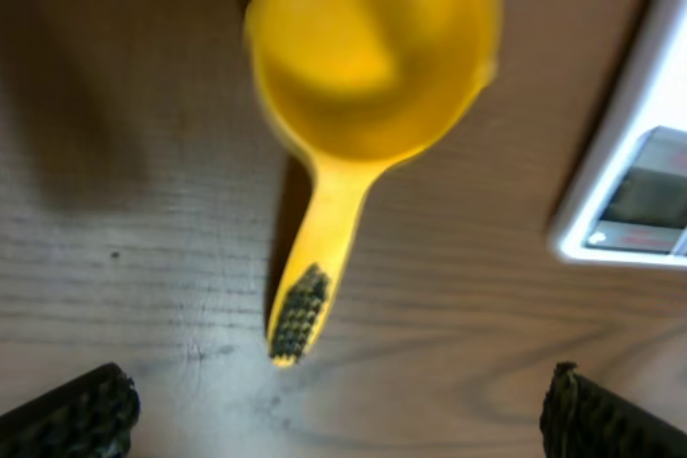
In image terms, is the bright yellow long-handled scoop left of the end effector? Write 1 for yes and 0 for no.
0
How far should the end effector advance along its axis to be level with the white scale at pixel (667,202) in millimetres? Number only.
109
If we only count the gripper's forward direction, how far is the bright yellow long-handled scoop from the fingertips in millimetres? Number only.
81
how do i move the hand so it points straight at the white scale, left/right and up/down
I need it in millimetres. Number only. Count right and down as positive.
144, -4
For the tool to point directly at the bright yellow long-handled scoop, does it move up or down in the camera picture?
up
